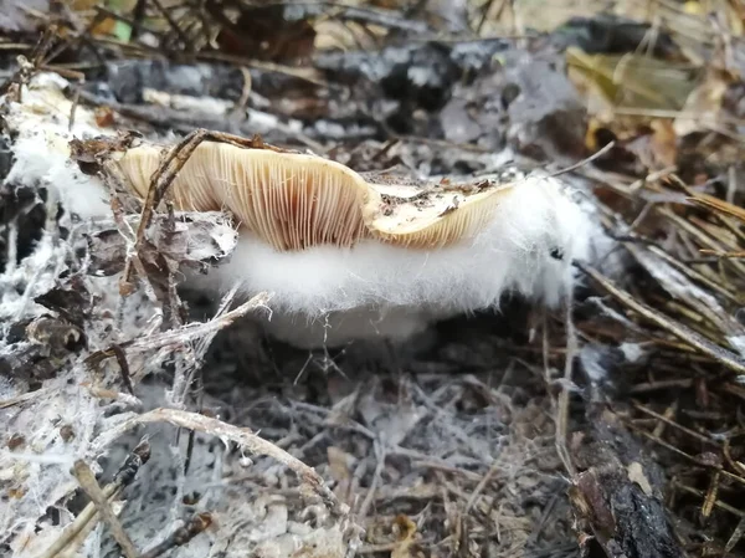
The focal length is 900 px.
How far does the camera sit from the dry grass blade at (234, 436), in centimeters? Answer in a sentence.

Looking through the camera, the dry grass blade at (234, 436) is about 16.2 centimetres away.

